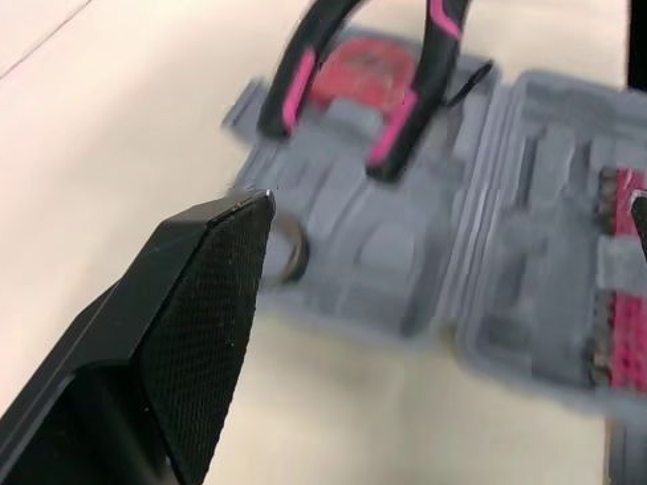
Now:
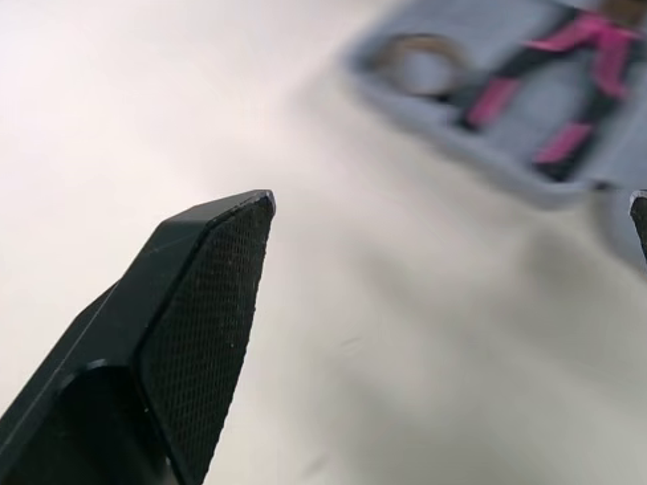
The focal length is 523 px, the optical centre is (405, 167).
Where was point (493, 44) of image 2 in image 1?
[326, 203]
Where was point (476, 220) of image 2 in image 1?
[355, 388]
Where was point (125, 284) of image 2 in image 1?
on the gripper
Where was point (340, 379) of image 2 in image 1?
out of view
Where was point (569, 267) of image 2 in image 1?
[442, 403]
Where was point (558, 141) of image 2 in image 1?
[404, 288]
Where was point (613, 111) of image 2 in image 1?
[442, 243]
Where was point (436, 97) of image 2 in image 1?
[289, 278]
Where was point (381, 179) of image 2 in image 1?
[259, 378]
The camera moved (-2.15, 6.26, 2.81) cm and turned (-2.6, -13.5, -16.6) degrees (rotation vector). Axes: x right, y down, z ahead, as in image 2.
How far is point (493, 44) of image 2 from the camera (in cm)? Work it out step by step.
Same point in image 1: (326, 203)
Lens distortion: small
Corrected for the turn = (326, 203) rotated by (2.6, 13.5, 16.6) degrees = (445, 173)
Shift in y = 173 − 44 = 129 px
Pixels from centre = 173 − 167 = 6 px
Depth = (focal length × move down − pixels from centre × move ahead) ÷ shift = (523 × 6.26 − 6 × 2.81) ÷ 129 = (3273.98 − 16.86) ÷ 129 = 3257.12 ÷ 129 = 25.2 cm
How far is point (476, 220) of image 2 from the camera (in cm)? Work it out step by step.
Same point in image 1: (355, 388)
Lens distortion: small
Corrected for the turn = (355, 388) rotated by (2.6, 13.5, 16.6) degrees = (420, 354)
Shift in y = 354 − 220 = 134 px
Pixels from centre = 354 − 167 = 187 px
Depth = (focal length × move down − pixels from centre × move ahead) ÷ shift = (523 × 6.26 − 187 × 2.81) ÷ 134 = (3273.98 − 525.47) ÷ 134 = 2748.51 ÷ 134 = 20.5 cm
